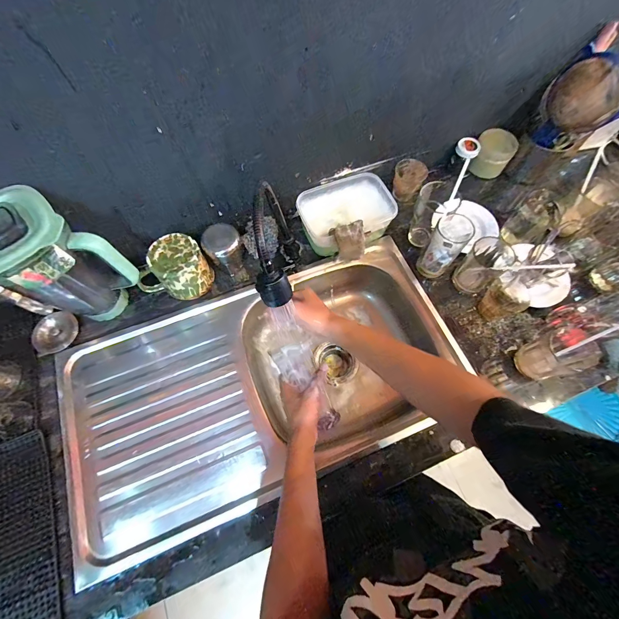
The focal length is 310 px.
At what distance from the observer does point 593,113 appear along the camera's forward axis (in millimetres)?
599

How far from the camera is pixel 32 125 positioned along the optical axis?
695 mm

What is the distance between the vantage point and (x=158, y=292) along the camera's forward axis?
0.680 m

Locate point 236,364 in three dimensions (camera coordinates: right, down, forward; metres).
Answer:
(-0.143, 0.108, 0.608)

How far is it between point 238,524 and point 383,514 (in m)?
0.235

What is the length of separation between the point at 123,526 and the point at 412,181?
882mm

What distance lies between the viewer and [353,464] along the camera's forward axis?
0.550m

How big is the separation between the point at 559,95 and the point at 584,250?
0.324 metres

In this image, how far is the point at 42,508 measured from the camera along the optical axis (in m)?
0.513

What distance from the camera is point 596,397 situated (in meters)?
1.172

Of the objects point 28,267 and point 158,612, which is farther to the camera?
point 158,612

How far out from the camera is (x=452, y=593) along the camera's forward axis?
0.892 feet

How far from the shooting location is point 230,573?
1.281 meters

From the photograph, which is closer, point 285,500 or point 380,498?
point 285,500

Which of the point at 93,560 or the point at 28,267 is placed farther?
the point at 93,560

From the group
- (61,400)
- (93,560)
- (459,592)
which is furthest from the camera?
(61,400)

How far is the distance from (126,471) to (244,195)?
0.564 metres

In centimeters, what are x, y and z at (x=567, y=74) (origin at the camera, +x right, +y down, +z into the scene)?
(51.2, -46.6, 61.5)

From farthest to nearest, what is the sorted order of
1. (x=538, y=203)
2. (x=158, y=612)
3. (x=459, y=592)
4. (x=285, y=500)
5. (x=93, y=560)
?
(x=158, y=612), (x=538, y=203), (x=93, y=560), (x=285, y=500), (x=459, y=592)

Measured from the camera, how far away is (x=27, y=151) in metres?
0.721

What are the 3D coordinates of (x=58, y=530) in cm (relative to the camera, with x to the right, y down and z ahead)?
(-40.7, 35.8, 50.2)

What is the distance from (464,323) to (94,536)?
76.3 cm

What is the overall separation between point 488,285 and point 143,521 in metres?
0.764
